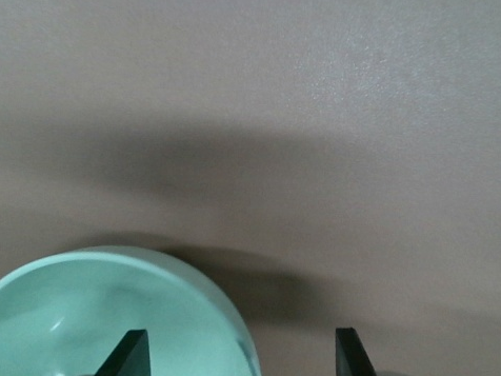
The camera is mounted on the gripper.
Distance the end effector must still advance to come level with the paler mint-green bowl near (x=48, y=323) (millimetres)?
Around 39 mm.
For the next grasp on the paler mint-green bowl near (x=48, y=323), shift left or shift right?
Left.
